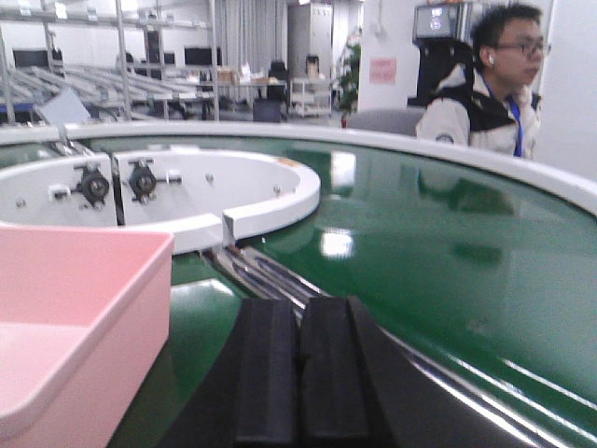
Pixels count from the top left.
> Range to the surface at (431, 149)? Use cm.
136 centimeters
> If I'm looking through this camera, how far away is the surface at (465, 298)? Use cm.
54 centimeters
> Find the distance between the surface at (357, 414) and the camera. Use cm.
8 centimeters
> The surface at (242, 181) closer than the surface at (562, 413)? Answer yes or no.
no
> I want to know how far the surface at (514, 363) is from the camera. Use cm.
43 centimeters
